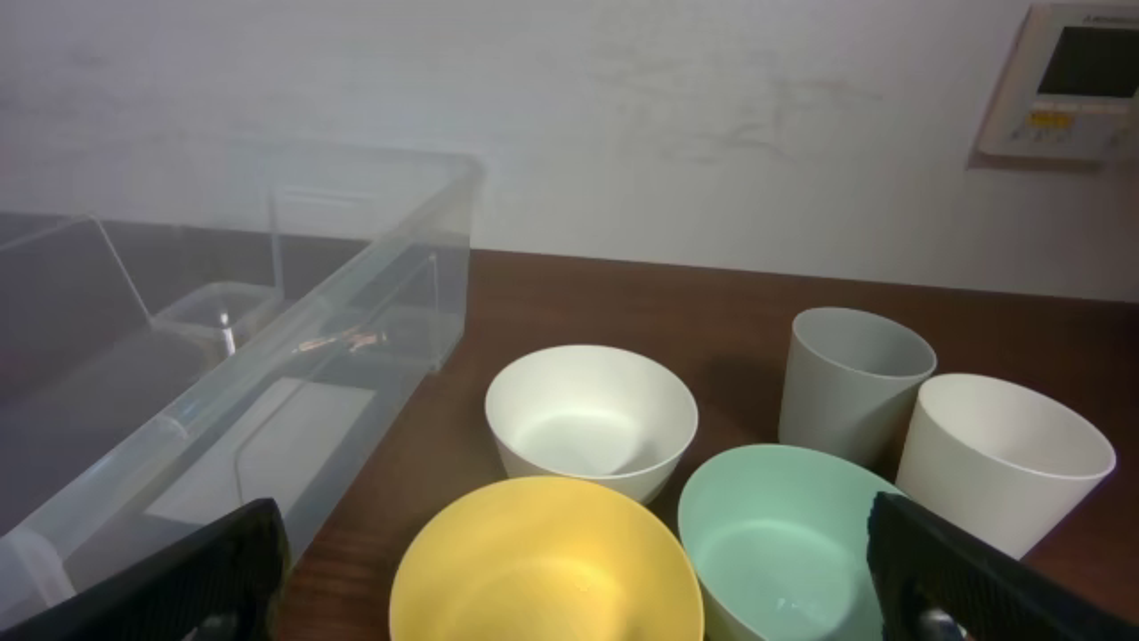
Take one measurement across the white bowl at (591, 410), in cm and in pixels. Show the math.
Physical size: about 11.7 cm
Edges: (486, 397), (692, 437)
Apparent size = sqrt((692 - 486)^2 + (437 - 397)^2) = 210 px
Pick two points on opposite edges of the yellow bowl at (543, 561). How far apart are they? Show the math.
Physical size: about 11.6 cm
Edges: (403, 559), (686, 559)
Apparent size = 686 - 403 = 283 px
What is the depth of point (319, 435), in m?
0.26
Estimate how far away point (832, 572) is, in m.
0.29
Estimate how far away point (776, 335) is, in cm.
49.8
